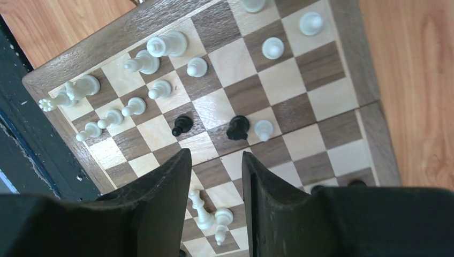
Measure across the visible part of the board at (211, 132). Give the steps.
Actual span ≈ 28.4 cm
Opposite edges: (94, 180), (373, 67)
Apparent span = √((373 - 94)² + (180 - 67)²) = 301 px
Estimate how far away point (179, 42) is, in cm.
17.5
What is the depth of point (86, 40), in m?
0.193
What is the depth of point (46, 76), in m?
0.210
